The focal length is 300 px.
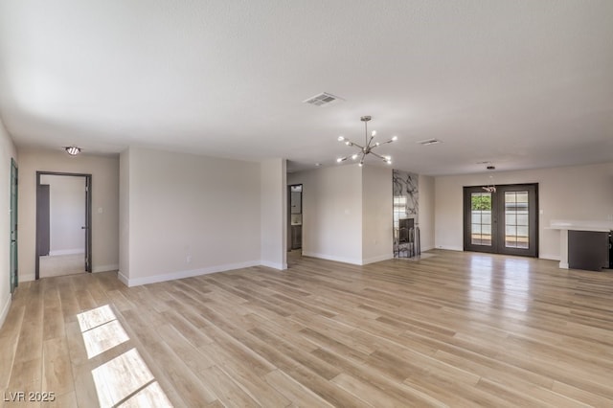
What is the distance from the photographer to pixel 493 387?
2426mm

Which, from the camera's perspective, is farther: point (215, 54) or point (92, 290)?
point (92, 290)

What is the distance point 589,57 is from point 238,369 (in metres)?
3.80

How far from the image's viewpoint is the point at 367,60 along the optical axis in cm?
230

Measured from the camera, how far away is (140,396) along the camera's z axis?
231 centimetres

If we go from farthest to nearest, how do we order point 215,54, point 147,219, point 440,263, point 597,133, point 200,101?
point 440,263 > point 147,219 > point 597,133 > point 200,101 > point 215,54

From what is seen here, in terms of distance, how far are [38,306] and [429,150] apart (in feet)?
23.0

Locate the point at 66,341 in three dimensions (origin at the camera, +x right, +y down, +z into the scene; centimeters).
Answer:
(-263, 150, 327)

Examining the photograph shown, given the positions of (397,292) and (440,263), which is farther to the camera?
(440,263)

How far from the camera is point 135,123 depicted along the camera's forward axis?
3994 mm

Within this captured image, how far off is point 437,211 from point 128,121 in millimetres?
9951

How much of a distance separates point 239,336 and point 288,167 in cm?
554

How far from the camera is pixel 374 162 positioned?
295 inches

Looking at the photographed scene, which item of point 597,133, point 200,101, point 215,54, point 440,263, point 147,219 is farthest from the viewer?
point 440,263

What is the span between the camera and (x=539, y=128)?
4.22m

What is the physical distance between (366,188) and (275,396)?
6.03m

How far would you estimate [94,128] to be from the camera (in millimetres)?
4277

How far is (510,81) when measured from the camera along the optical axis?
105 inches

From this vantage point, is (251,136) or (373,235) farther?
(373,235)

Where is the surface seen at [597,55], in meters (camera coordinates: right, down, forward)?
(2.15, -1.10, 2.21)

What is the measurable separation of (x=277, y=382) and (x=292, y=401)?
0.93 feet

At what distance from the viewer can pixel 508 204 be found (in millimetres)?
9266

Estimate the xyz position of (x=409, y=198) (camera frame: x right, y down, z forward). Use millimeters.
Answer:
(3251, -166, 9430)
